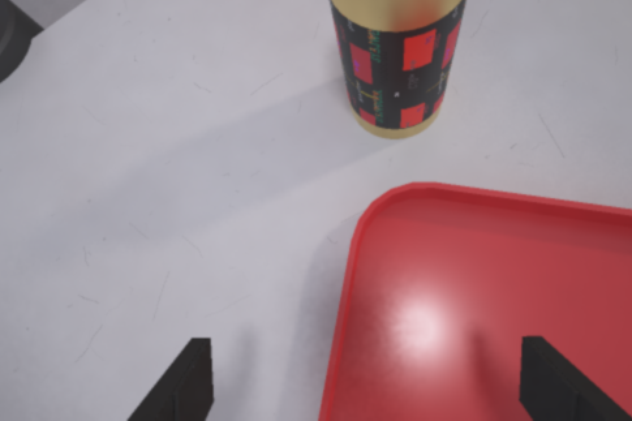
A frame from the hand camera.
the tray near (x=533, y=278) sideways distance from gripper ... 10.0 centimetres to the right.
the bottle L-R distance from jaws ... 1.5 centimetres to the right.
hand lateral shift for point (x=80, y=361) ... 16.8 centimetres to the left.
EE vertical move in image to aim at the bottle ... Up.
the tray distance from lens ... 23.0 centimetres.
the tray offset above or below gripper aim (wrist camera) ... 0.2 centimetres up.
